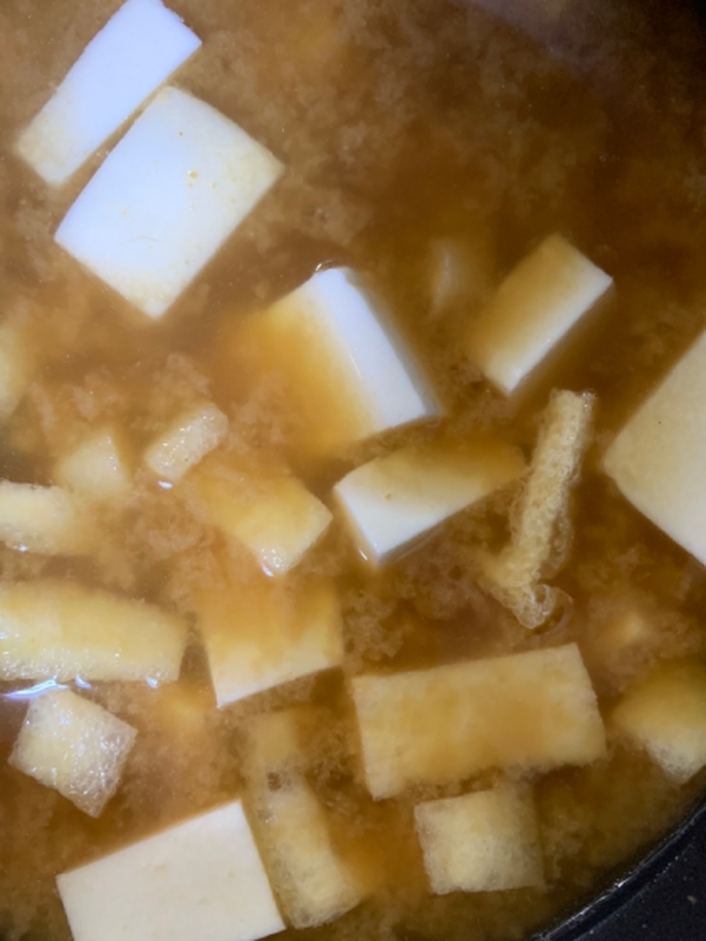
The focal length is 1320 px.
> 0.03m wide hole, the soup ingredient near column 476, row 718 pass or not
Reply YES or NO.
YES.
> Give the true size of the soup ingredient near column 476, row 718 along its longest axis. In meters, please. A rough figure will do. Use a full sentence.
In real life, the soup ingredient near column 476, row 718 is about 0.03m long.
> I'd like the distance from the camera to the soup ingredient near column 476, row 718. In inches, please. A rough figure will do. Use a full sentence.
The distance between the lens and the soup ingredient near column 476, row 718 is 7in.
